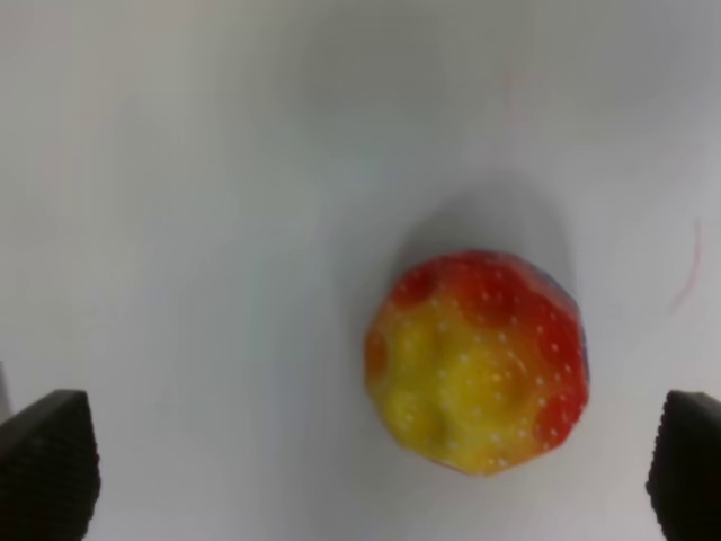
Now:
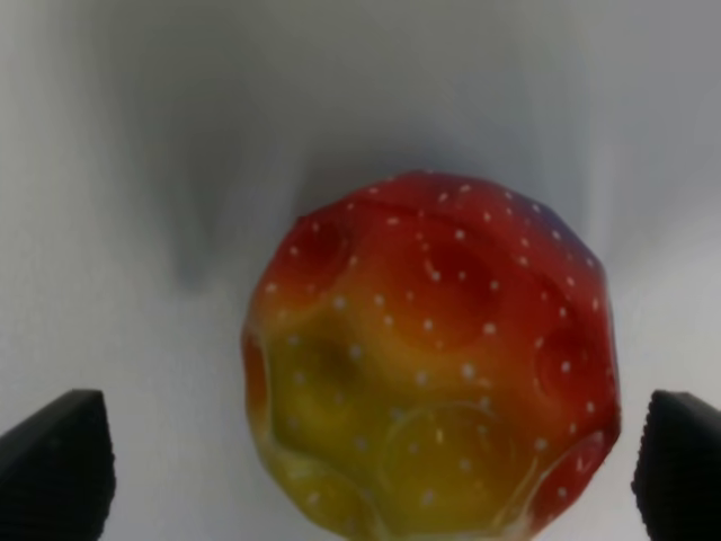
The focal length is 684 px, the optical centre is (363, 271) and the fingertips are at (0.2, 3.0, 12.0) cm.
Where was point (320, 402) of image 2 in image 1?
[419, 355]
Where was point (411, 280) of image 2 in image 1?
[472, 295]
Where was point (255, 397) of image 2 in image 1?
[374, 369]
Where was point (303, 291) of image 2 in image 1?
[410, 303]
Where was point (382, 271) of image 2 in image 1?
[456, 289]
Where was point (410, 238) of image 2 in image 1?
[471, 275]
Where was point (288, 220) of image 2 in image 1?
[391, 275]
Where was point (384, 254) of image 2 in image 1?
[457, 281]
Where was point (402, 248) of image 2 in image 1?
[467, 279]
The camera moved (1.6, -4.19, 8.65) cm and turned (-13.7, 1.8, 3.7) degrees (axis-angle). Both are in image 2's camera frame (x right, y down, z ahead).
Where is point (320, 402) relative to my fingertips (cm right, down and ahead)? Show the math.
In image 1: (419, 355)
Lens distortion: small
Without the rotation = (419, 355) rotated by (13.7, -1.8, -3.7) degrees = (397, 188)
Shift in y = 188 - 402 = -214 px
Pixels from centre = 188 - 271 = -83 px
Depth = (focal length * move down - pixels from centre * move ahead) / shift = (684 * (-4.19) - (-83) * 8.65) / (-214) = (-2865.96 - (-717.95)) / (-214) = -2148.01 / (-214) = 10.0 cm
Right of the camera = (x - centre x) * depth / focal length = (320 - 363) * 10.0 / 684 = -0.6 cm
Down from the camera = (y - centre y) * depth / focal length = (402 - 271) * 10.0 / 684 = 1.9 cm
From the fingertips = (right, down, depth) - fingertips = (-0.6, 1.9, 10.0) - (0.2, 3.0, 12.0) = (-0.8, -1.1, -2.0) cm
Between the fingers? maybe
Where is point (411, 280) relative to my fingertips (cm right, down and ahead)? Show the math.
In image 1: (472, 295)
Lens distortion: small
Without the rotation = (472, 295) rotated by (13.7, -1.8, -3.7) degrees = (448, 123)
Shift in y = 123 - 280 = -157 px
Pixels from centre = 123 - 271 = -148 px
Depth = (focal length * move down - pixels from centre * move ahead) / shift = (684 * (-4.19) - (-148) * 8.65) / (-157) = (-2865.96 - (-1280.2)) / (-157) = -1585.76 / (-157) = 10.1 cm
Right of the camera = (x - centre x) * depth / focal length = (411 - 363) * 10.1 / 684 = 0.7 cm
Down from the camera = (y - centre y) * depth / focal length = (280 - 271) * 10.1 / 684 = 0.1 cm
From the fingertips = (right, down, depth) - fingertips = (0.7, 0.1, 10.1) - (0.2, 3.0, 12.0) = (0.5, -2.9, -1.9) cm
Between the fingers? no
